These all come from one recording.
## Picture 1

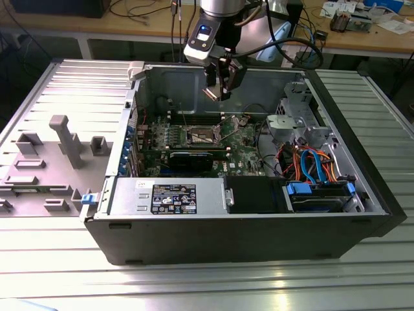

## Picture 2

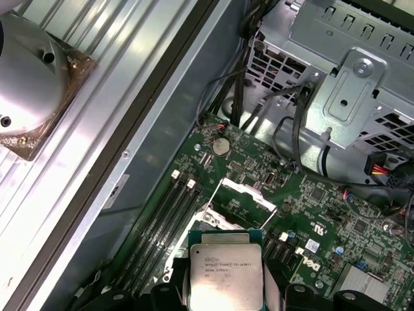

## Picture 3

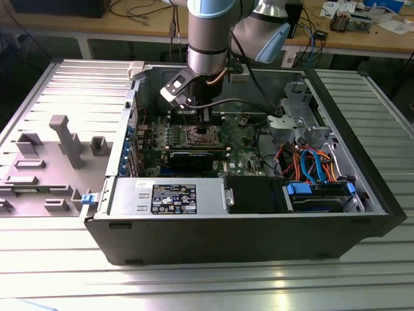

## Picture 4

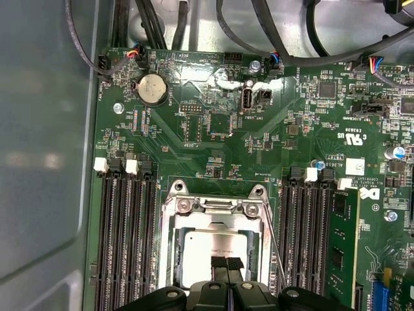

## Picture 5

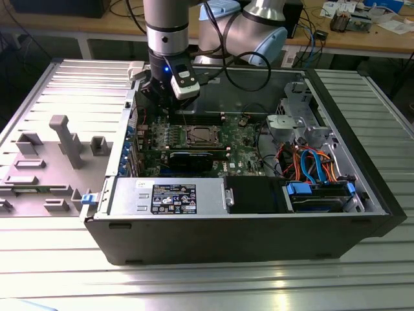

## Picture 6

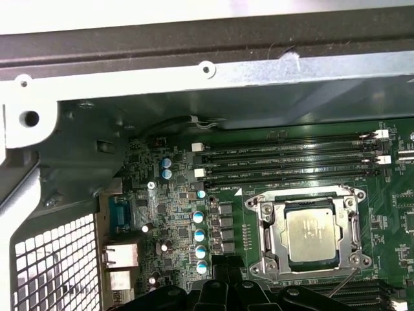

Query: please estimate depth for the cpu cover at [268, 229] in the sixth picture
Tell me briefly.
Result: Maybe 211 mm.
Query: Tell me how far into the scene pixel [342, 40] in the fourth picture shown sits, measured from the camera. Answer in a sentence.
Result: I'd estimate 193 mm.
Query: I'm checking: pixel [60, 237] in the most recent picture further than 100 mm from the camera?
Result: yes
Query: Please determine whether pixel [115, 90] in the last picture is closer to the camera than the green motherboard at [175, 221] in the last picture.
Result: yes
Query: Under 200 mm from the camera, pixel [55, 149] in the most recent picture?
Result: yes
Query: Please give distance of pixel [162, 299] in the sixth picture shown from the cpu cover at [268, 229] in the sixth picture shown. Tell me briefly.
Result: Somewhere around 135 mm.
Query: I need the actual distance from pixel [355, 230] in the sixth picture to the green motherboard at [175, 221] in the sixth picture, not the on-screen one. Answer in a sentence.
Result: My estimate is 149 mm.
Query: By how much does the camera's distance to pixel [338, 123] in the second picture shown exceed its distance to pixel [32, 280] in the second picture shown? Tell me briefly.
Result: 72 mm behind.
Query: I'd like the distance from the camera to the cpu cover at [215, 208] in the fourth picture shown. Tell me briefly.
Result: 173 mm, roughly.
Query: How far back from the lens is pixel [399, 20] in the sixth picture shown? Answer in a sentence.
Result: The depth is 68 mm.
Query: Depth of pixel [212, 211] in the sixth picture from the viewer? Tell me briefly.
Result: Looks like 216 mm.
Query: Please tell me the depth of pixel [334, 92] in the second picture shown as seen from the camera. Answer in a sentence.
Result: The camera is 221 mm from pixel [334, 92] in the second picture shown.
